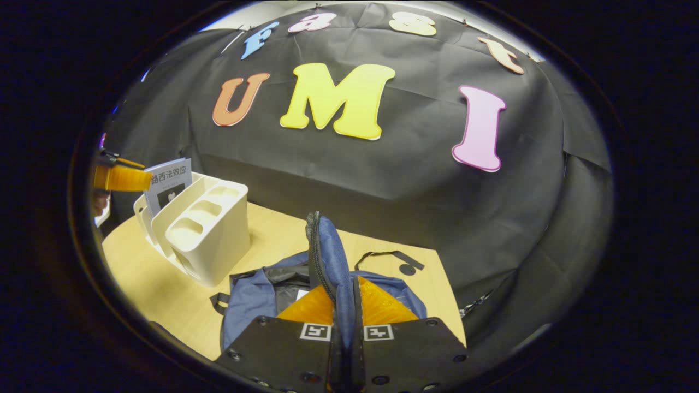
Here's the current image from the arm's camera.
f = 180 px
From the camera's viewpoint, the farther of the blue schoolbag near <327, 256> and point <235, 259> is point <235, 259>.
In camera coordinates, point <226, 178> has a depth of 25 inches.
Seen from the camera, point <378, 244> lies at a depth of 23 inches.
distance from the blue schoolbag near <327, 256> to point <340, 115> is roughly 20 inches
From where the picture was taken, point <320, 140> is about 21 inches away.
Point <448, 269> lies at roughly 23 inches from the camera.
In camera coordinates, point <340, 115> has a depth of 19 inches.
